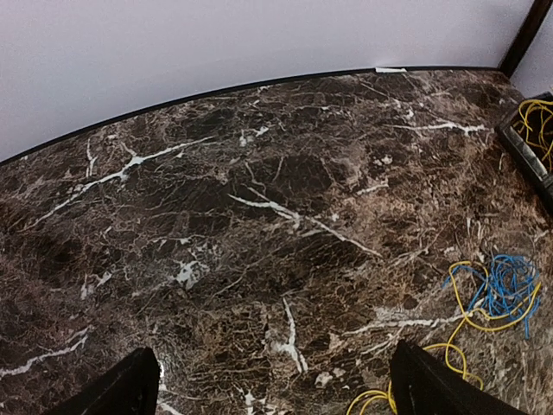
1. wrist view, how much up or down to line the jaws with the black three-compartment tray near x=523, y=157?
Estimate: 1.0 inches up.
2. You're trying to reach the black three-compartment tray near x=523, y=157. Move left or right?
Right!
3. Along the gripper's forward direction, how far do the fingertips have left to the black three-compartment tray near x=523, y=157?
Roughly 10.2 inches ahead of the tips.
